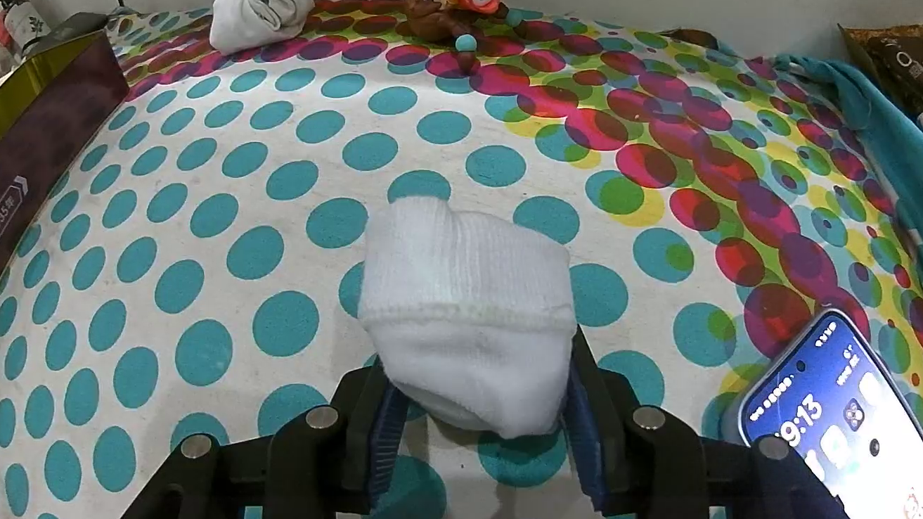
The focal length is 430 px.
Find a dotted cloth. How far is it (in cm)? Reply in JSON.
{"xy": [205, 241], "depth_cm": 15.0}
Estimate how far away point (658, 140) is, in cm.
19.0
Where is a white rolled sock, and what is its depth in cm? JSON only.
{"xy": [469, 311], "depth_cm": 8.0}
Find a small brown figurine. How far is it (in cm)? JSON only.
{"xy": [451, 13], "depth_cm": 21.8}
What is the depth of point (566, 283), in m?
0.10
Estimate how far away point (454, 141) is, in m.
0.19
